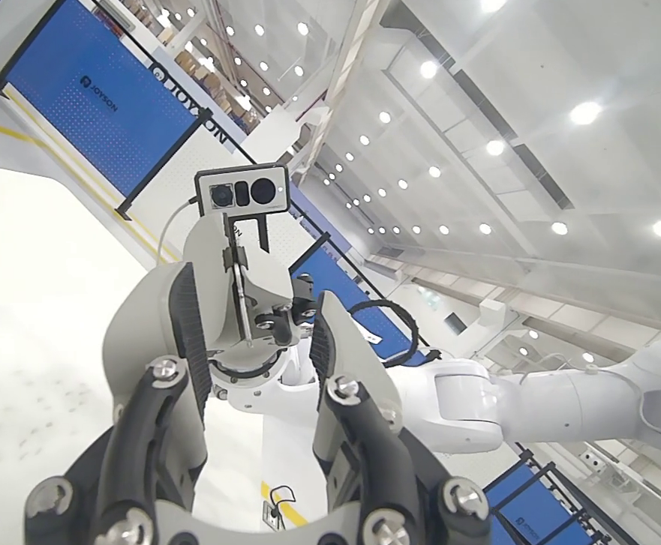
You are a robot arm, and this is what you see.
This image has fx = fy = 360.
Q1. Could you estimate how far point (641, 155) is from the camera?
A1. 3656 mm

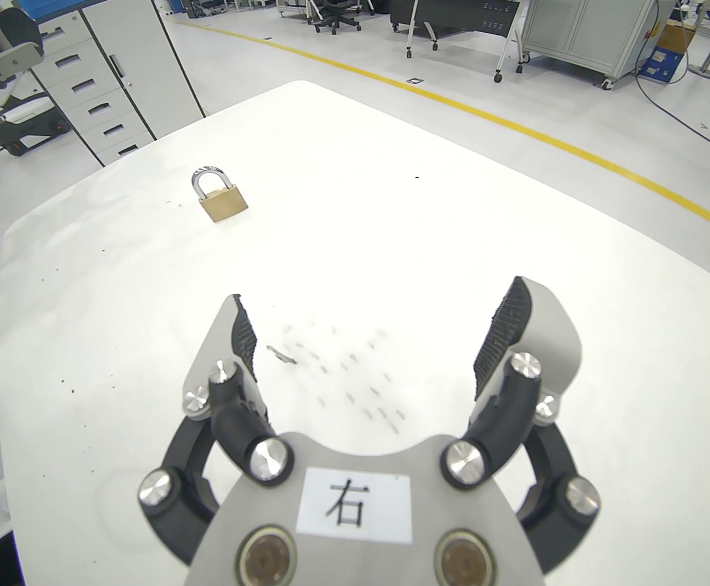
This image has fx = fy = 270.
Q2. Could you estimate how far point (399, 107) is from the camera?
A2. 2022 mm

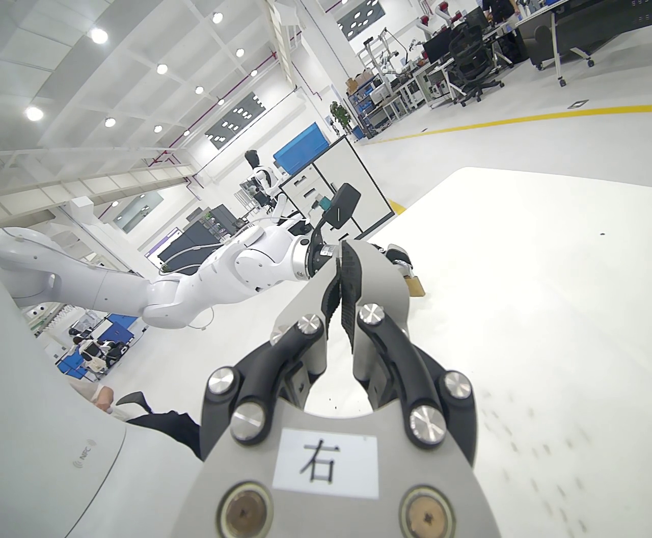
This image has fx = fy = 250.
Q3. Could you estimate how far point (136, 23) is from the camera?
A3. 2502 mm

